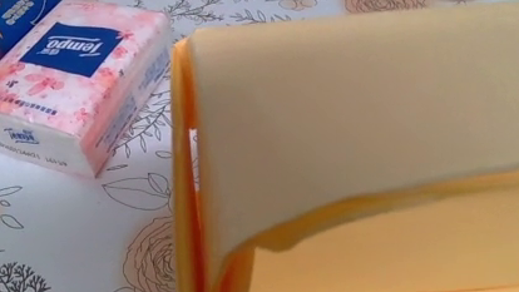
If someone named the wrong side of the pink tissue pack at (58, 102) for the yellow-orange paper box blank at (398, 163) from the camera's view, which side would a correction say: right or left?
right

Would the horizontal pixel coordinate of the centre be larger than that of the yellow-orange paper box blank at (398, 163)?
no

